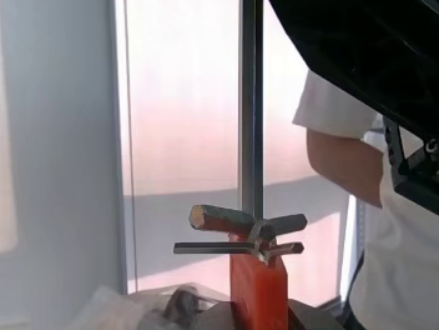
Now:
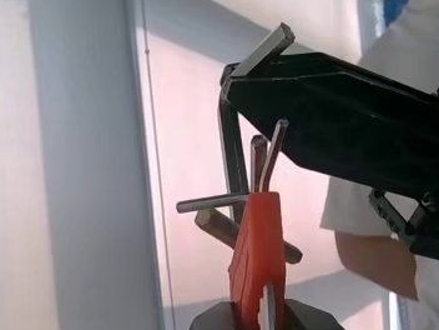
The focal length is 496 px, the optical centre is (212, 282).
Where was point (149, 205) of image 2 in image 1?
[115, 84]
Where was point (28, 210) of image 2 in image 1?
out of view
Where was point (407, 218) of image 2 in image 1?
moved
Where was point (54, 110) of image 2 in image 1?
out of view
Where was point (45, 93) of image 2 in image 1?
out of view
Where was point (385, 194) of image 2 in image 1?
moved
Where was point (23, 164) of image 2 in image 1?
out of view
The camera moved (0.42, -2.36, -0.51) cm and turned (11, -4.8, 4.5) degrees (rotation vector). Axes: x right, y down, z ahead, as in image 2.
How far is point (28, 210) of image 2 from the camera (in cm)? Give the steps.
Same point in image 1: out of view, so can't triangulate
Estimated depth ≈ 85.3 cm
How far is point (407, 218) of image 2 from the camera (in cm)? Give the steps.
Same point in image 1: it moved, so can't triangulate
Estimated depth ≈ 18.0 cm
